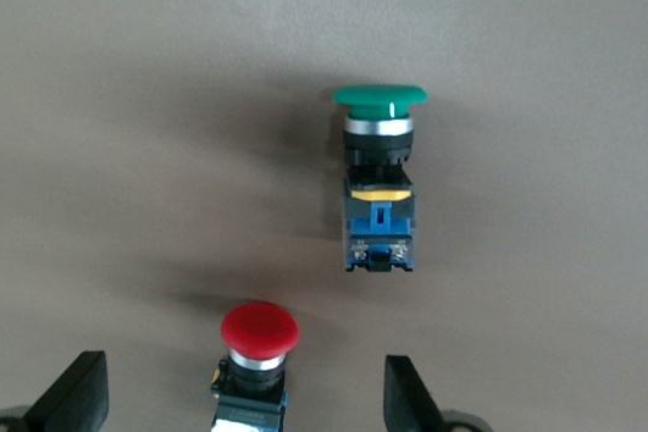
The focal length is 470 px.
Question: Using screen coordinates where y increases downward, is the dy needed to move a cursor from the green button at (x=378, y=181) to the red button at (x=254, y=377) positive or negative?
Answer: positive

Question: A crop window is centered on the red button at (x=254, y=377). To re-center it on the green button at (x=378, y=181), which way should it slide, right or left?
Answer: right

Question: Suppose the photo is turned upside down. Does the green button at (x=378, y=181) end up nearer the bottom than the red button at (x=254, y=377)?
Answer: yes

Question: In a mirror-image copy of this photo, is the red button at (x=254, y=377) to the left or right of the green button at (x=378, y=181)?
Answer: right

